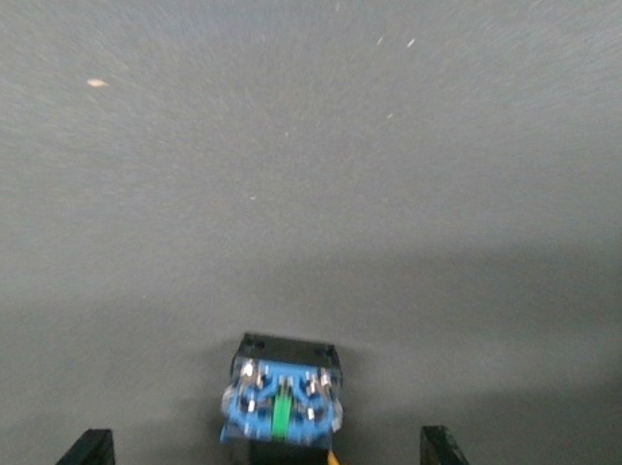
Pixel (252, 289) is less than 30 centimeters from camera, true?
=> yes
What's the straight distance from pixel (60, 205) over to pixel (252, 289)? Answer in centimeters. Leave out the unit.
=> 7.2
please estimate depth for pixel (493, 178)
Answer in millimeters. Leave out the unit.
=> 182
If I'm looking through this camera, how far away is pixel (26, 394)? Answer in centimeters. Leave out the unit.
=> 18.5
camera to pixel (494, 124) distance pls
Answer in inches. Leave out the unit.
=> 7.1
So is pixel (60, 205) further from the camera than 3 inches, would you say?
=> yes
